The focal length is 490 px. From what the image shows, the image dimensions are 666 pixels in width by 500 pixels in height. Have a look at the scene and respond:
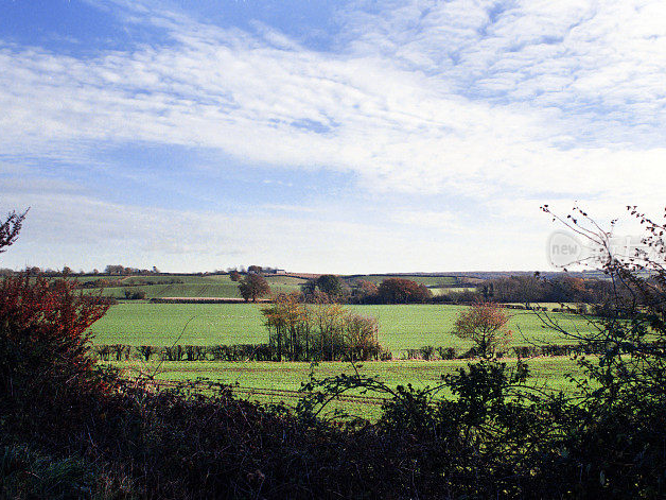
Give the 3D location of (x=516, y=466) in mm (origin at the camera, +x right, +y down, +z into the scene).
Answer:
(1832, 2152, 4793)

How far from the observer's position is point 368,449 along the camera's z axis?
207 inches

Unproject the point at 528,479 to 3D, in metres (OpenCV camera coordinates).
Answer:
(1.85, 2.17, 4.56)

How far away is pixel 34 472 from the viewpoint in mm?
5189

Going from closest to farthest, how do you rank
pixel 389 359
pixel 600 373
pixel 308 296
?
1. pixel 600 373
2. pixel 389 359
3. pixel 308 296

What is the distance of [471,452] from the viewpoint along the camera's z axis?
5123mm

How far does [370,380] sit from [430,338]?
56.1 metres

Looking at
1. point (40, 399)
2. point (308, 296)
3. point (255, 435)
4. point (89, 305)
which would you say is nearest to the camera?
point (255, 435)

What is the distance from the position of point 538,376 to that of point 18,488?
2993cm

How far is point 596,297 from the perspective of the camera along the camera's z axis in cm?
614

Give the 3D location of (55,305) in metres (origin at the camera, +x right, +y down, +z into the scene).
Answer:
(-5.56, 1.11, 10.22)

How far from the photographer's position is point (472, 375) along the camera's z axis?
19.6 ft

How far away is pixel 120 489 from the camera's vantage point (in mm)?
4974

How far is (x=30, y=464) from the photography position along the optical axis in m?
5.49

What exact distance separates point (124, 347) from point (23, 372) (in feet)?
123

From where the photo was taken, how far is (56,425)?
22.2 feet

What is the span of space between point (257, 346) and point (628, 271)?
40.7 m

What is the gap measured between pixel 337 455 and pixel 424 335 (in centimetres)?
5826

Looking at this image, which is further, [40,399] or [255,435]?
[40,399]

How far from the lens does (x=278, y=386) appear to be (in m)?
27.9

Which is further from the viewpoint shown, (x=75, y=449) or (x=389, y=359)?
(x=389, y=359)

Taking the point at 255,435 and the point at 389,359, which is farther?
the point at 389,359

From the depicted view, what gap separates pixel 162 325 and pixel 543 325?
65.5 meters
